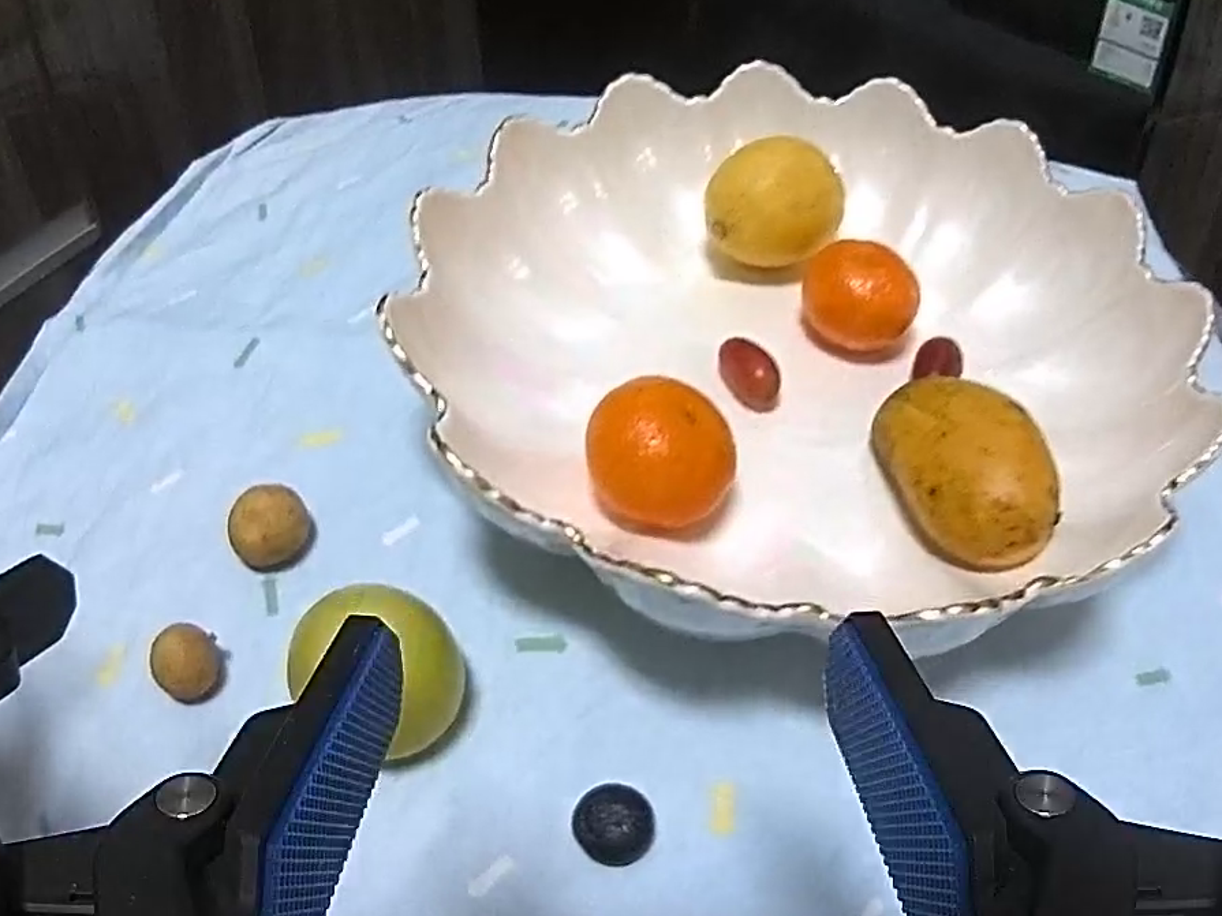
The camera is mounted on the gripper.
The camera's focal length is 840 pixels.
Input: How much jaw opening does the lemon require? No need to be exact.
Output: 57 millimetres
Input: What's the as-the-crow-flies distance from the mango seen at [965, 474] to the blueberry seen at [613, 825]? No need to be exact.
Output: 138 millimetres
